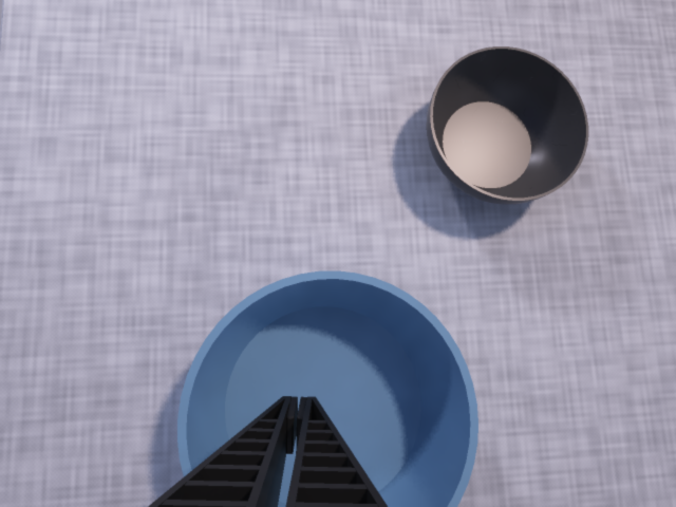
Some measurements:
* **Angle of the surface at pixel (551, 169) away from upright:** 31°
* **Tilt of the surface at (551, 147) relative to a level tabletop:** 53°
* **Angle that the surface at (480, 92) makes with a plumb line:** 46°
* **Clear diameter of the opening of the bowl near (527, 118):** 81 mm
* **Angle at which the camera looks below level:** 79°
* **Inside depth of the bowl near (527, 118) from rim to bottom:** 30 mm
